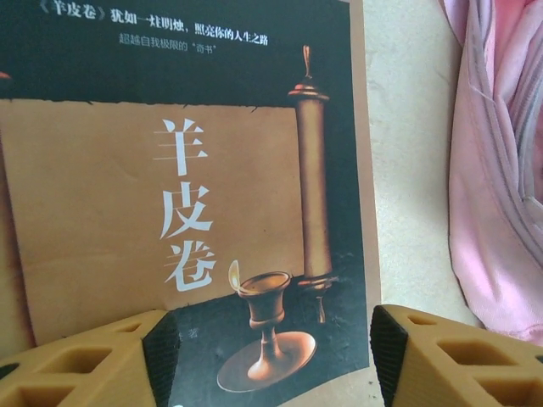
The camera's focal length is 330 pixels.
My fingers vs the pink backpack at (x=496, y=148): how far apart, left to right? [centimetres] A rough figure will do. right 11 centimetres
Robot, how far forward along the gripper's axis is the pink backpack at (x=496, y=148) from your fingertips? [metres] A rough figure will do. 0.10 metres
